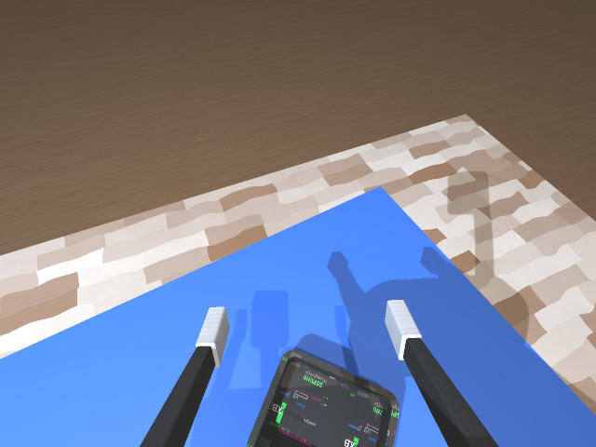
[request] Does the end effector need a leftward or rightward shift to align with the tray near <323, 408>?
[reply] Right
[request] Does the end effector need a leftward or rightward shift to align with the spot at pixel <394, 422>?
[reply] Right
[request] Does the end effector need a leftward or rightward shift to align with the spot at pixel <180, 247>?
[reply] Left
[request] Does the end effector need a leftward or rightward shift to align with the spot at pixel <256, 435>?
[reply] Left
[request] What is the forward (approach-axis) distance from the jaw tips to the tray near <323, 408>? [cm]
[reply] Approx. 3.9 cm
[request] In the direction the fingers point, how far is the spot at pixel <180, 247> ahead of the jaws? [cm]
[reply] Approx. 17.9 cm
